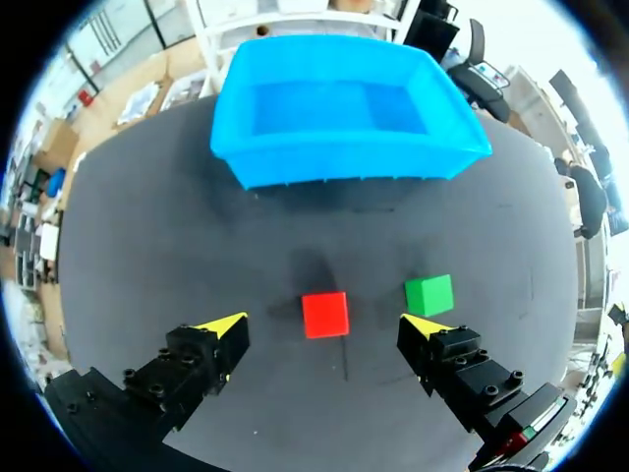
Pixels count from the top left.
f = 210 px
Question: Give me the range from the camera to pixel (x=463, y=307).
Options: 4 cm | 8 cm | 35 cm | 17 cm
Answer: 17 cm

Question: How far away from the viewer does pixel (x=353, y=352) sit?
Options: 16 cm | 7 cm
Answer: 16 cm

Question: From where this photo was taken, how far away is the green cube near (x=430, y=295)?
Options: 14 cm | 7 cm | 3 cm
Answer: 14 cm

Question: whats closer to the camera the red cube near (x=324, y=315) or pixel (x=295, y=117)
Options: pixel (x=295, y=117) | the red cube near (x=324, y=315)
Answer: the red cube near (x=324, y=315)

